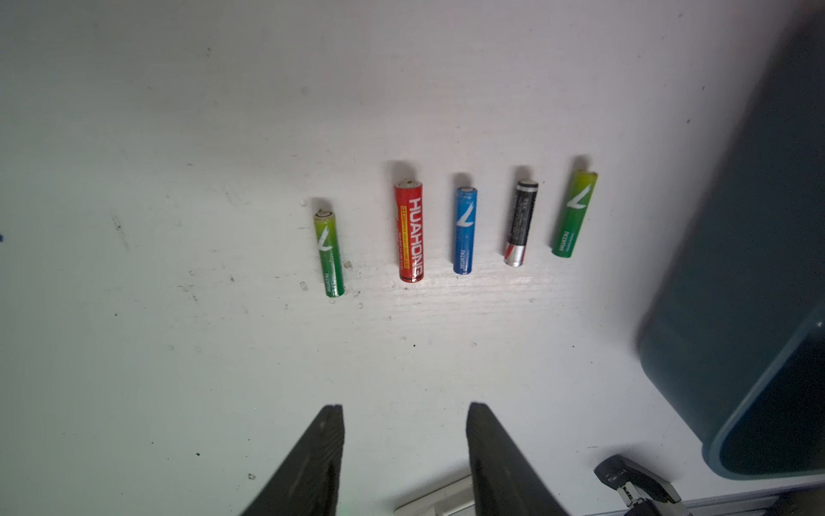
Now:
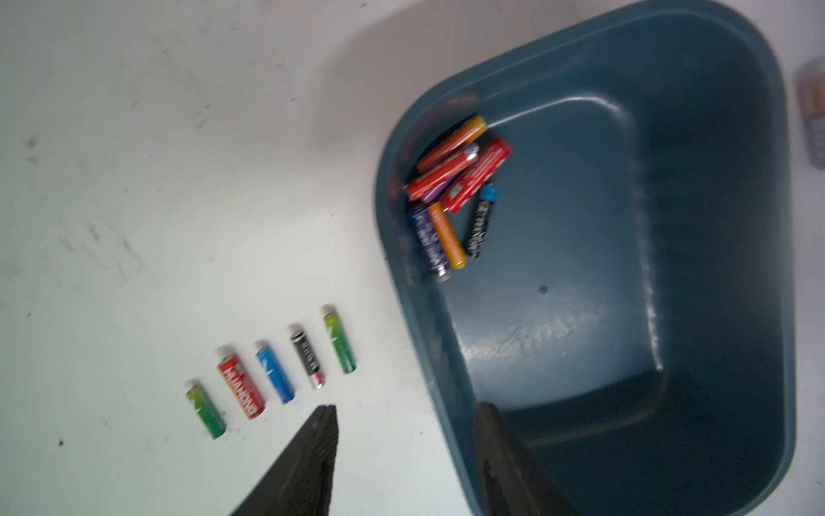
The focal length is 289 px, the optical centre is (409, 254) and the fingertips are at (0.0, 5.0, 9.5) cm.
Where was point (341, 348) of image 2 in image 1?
[575, 221]
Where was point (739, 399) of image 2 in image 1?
out of view
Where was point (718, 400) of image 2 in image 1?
out of view
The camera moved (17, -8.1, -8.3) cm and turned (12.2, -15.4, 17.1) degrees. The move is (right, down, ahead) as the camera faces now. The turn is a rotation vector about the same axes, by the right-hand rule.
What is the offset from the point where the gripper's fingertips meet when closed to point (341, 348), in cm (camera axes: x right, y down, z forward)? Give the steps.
Match in image 1: (575, 221)
Lens distortion: small
Corrected for the turn = (575, 221) rotated by (-12.2, 15.4, -17.1) degrees = (681, 212)
Shift in x = 681 − 341 = 340 px
Pixels from centre = 681 − 409 = 272 px
Depth = (focal length × move right − pixels from centre × move ahead) ÷ shift = (289 × 17 − 272 × (-8.3)) ÷ 340 = (4913 − (-2257.6)) ÷ 340 = 7170.6 ÷ 340 = 21.1 cm
Right of the camera ≈ -5.0 cm
Down from the camera ≈ 6.4 cm
Offset = (right, down, depth) − fingertips = (-5.0, 6.4, 21.1) − (0.0, 5.0, 9.5) = (-5.0, 1.4, 11.6) cm
Between the fingers? no
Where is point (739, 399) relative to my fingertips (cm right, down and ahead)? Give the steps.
Match in image 1: out of view, so can't triangulate
Depth by eye ≈ 15.7 cm
Right of the camera ≈ 18.0 cm
Down from the camera ≈ 7.4 cm
Offset = (right, down, depth) − fingertips = (18.0, 7.4, 15.7) − (0.0, 5.0, 9.5) = (18.0, 2.4, 6.2) cm
Between the fingers? no
